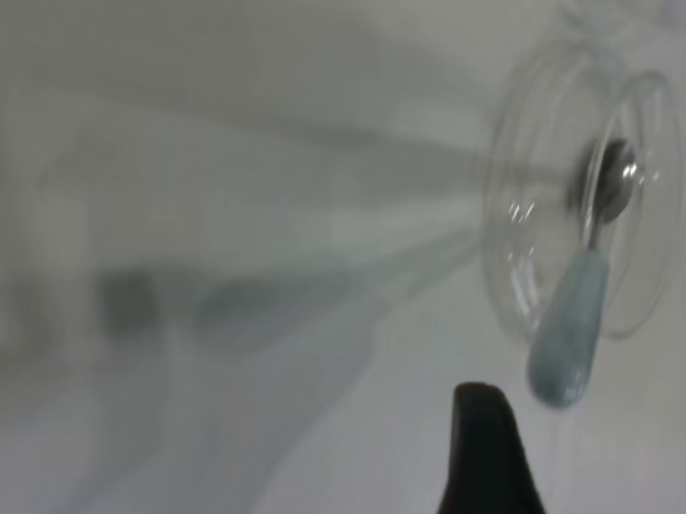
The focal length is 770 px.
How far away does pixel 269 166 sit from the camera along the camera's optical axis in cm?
13.7

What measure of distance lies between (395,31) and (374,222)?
0.130 feet

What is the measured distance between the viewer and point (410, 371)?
0.593ft

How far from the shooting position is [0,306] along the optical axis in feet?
0.34

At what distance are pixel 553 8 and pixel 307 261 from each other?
11.1cm

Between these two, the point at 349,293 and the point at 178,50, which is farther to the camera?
the point at 349,293

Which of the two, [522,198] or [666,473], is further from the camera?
[666,473]

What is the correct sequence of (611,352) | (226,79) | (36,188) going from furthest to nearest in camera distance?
(611,352) → (226,79) → (36,188)

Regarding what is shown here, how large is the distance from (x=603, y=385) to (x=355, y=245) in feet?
0.52

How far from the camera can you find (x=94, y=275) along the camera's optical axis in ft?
0.37

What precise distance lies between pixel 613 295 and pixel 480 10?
0.13m

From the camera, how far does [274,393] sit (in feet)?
0.48

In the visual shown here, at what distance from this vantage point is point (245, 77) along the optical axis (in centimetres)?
13.0

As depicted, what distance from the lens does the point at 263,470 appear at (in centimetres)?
14.7

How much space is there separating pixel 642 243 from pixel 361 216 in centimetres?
16.8

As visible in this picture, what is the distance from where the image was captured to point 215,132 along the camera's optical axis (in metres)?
0.13

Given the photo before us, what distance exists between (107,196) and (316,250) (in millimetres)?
47

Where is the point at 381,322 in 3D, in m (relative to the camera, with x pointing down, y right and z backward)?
(0.015, 0.009, -0.169)

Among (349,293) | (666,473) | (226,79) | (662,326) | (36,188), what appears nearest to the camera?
(36,188)

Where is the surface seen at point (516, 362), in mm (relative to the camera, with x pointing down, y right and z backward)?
(31, 50, -222)

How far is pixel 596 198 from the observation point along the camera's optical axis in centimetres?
24.9

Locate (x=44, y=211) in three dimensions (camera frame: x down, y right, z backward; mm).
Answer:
(-6, -41, -106)

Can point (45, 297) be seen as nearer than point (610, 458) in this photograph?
Yes
